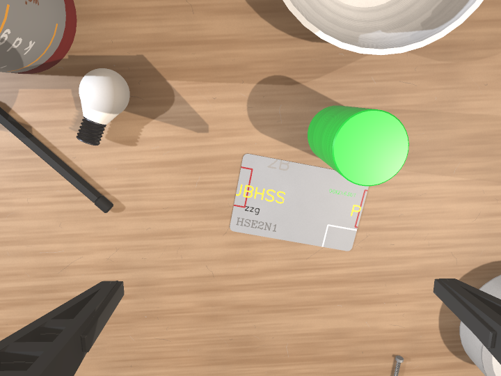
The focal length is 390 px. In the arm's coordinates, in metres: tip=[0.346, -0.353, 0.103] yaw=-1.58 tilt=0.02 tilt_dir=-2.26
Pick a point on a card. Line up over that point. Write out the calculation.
Card: pixel (296, 203)
Going straight down, the gripper lands at: (257, 181)
Error right in the image ≈ 0.026 m
Error up in the image ≈ -0.016 m
Image right, in the arm's axes = (cos(yaw), sin(yaw)) = (cos(-1.58), sin(-1.58)) = (-0.009, -1.000)
Image up, in the arm's axes = (-sin(yaw), cos(yaw)) = (1.000, -0.009)
Move = error right × image right + error up × image up = 0.026 × (-0.009, -1.000) + (-0.016) × (1.000, -0.009) = (-0.016, -0.026) m
New position = tip + move = (0.346, -0.353) + (-0.016, -0.026) = (0.330, -0.379) m
Distance to move = √((-0.016)² + (-0.026)²) = 0.031 m
Lined up before moving (within 0.02 m)? 0.031 ≥ 0.02, so no
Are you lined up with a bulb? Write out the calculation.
Bulb: pixel (101, 102)
Going straight down, the gripper lands at: (257, 181)
Error right in the image ≈ -0.089 m
Error up in the image ≈ 0.051 m
Image right, in the arm's axes = (cos(yaw), sin(yaw)) = (cos(-1.58), sin(-1.58)) = (-0.009, -1.000)
Image up, in the arm's axes = (-sin(yaw), cos(yaw)) = (1.000, -0.009)
Move = error right × image right + error up × image up = -0.089 × (-0.009, -1.000) + 0.051 × (1.000, -0.009) = (0.052, 0.089) m
New position = tip + move = (0.346, -0.353) + (0.052, 0.089) = (0.398, -0.264) m
Distance to move = √(0.052² + 0.089²) = 0.103 m
Lined up (within 0.02 m)? 0.103 ≥ 0.02, so no
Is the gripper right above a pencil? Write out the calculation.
Pencil: pixel (54, 161)
Going straight down, the gripper lands at: (257, 181)
Error right in the image ≈ -0.128 m
Error up in the image ≈ 0.015 m
Image right, in the arm's axes = (cos(yaw), sin(yaw)) = (cos(-1.58), sin(-1.58)) = (-0.009, -1.000)
Image up, in the arm's axes = (-sin(yaw), cos(yaw)) = (1.000, -0.009)
Move = error right × image right + error up × image up = -0.128 × (-0.009, -1.000) + 0.015 × (1.000, -0.009) = (0.016, 0.128) m
New position = tip + move = (0.346, -0.353) + (0.016, 0.128) = (0.362, -0.225) m
Distance to move = √(0.016² + 0.128²) = 0.129 m
Lined up (within 0.02 m)? 0.129 ≥ 0.02, so no
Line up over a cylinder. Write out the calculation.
Cylinder: pixel (360, 143)
Going straight down, the gripper lands at: (257, 181)
Error right in the image ≈ 0.045 m
Error up in the image ≈ 0.033 m
Image right, in the arm's axes = (cos(yaw), sin(yaw)) = (cos(-1.58), sin(-1.58)) = (-0.009, -1.000)
Image up, in the arm's axes = (-sin(yaw), cos(yaw)) = (1.000, -0.009)
Move = error right × image right + error up × image up = 0.045 × (-0.009, -1.000) + 0.033 × (1.000, -0.009) = (0.033, -0.045) m
New position = tip + move = (0.346, -0.353) + (0.033, -0.045) = (0.379, -0.398) m
Distance to move = √(0.033² + (-0.045)²) = 0.056 m
Lined up before moving (within 0.02 m)? 0.056 ≥ 0.02, so no
